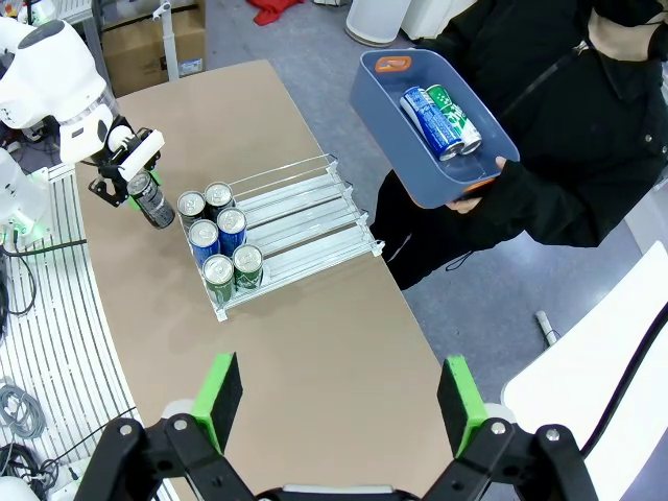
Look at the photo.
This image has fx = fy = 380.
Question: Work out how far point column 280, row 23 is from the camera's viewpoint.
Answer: around 233.1 centimeters

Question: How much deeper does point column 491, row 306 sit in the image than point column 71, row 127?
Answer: around 151.0 centimeters

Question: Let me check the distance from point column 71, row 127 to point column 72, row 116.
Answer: around 1.6 centimeters

